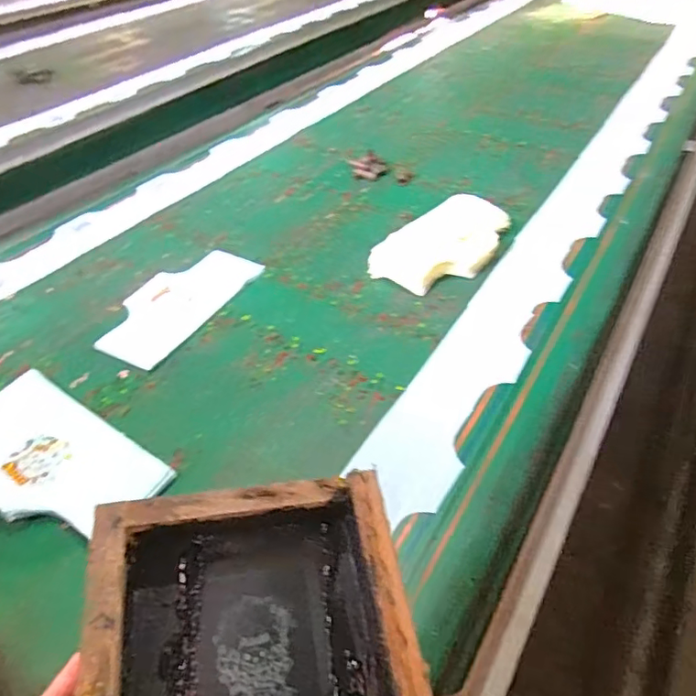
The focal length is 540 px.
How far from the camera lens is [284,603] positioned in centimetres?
44.5

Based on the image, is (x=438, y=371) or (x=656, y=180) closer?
(x=438, y=371)

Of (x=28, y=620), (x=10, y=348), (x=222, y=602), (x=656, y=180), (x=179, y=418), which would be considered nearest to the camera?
(x=222, y=602)

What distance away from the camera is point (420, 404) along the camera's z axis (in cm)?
84.1

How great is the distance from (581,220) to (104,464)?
1.123 metres

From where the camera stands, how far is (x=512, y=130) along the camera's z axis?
1692mm

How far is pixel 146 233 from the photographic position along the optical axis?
1.275 m

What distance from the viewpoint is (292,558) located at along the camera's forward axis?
1.523ft

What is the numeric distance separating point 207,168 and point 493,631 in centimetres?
136.1

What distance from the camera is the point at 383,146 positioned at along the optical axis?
5.458 feet

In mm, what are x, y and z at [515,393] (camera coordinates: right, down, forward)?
(267, 72, 860)

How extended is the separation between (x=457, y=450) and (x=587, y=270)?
0.575 metres

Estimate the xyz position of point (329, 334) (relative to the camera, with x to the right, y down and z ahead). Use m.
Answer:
(-0.034, -0.024, 0.969)

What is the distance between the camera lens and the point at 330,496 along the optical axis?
0.466 m

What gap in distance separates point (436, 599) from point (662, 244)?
936mm

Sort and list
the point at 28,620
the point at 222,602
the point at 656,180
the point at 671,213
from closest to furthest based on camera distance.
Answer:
the point at 222,602 → the point at 28,620 → the point at 671,213 → the point at 656,180

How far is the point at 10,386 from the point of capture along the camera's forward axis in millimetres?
856

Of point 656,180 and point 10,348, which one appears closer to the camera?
point 10,348

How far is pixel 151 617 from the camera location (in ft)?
1.409

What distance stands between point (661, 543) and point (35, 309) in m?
1.762

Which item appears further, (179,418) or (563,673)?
(563,673)

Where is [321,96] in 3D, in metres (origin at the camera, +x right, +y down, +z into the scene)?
(-0.096, -0.921, 1.974)

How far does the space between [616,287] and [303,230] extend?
68.2 centimetres
